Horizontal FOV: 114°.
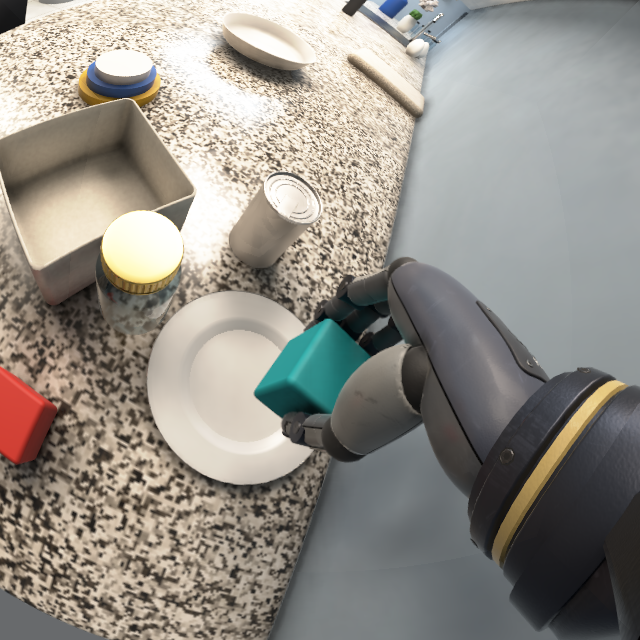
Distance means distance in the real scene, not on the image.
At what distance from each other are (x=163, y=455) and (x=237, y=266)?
19.8cm

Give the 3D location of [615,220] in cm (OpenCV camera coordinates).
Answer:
(23.3, -7.8, 16.8)

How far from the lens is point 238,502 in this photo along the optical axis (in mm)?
244

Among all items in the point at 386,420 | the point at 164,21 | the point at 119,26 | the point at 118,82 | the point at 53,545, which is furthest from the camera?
the point at 164,21

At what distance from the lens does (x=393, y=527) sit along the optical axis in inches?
8.07

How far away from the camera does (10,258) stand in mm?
187

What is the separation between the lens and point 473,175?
394 mm

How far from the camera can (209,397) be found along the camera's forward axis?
26.0 centimetres

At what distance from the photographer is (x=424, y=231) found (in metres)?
0.431

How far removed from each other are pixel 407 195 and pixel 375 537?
0.552m

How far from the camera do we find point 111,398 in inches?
8.47

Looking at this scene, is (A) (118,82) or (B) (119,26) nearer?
(A) (118,82)

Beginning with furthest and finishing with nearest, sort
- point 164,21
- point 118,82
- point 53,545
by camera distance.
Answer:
1. point 164,21
2. point 118,82
3. point 53,545

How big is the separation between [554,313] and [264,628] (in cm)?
37.4

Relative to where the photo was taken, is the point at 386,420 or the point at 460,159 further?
the point at 460,159

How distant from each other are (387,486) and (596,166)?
355 mm

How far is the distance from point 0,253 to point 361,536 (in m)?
0.402

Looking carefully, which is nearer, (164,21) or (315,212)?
(315,212)

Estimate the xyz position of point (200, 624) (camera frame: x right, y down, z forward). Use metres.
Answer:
(-0.105, 0.266, 0.176)

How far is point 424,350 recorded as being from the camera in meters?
0.097

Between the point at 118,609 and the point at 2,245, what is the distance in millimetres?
329

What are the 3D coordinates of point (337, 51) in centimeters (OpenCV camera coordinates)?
(5.4, -83.3, 75.0)

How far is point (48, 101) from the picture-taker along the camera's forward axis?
230 mm
